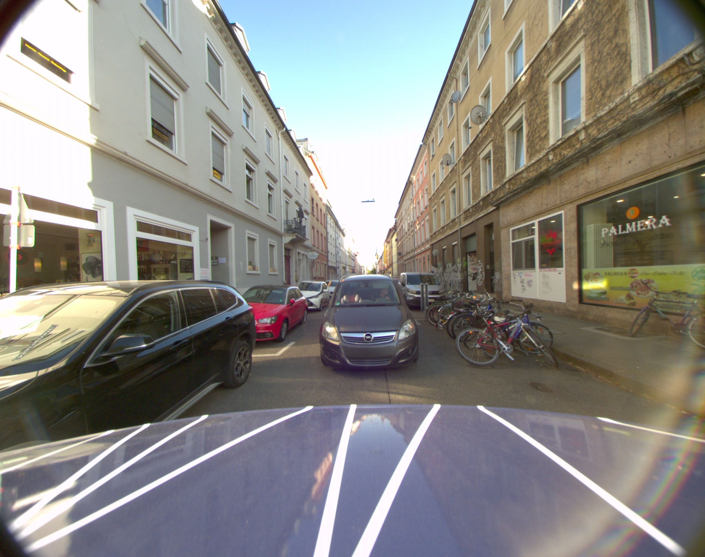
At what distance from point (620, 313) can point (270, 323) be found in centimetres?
827

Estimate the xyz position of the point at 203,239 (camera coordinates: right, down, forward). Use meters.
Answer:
(-5.42, -1.51, 8.95)

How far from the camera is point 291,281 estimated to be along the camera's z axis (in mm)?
19387

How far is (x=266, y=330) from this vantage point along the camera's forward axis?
5.81m

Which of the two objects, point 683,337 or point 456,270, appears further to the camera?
point 456,270

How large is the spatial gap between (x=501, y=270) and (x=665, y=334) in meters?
6.59

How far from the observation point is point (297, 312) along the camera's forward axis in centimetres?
762

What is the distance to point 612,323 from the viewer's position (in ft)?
19.6

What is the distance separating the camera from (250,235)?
12392 millimetres

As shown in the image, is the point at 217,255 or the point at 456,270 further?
the point at 456,270

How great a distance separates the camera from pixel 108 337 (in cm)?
200

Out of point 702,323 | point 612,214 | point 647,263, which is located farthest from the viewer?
point 647,263

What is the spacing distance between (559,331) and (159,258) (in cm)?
1308

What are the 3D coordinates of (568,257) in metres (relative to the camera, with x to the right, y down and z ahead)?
(6.26, -0.70, 7.22)

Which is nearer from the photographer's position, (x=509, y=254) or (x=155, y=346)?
(x=155, y=346)

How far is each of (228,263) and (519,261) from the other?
475 inches

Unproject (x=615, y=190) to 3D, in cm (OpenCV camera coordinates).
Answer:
(609, -210, 577)

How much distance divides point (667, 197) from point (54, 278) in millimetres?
18152

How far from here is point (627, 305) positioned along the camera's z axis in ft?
18.5

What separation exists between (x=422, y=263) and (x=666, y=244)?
20.4 meters

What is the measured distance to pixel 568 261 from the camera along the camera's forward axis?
23.8ft

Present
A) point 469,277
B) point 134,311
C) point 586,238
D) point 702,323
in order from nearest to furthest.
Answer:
point 134,311 → point 702,323 → point 586,238 → point 469,277

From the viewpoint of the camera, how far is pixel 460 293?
1617cm
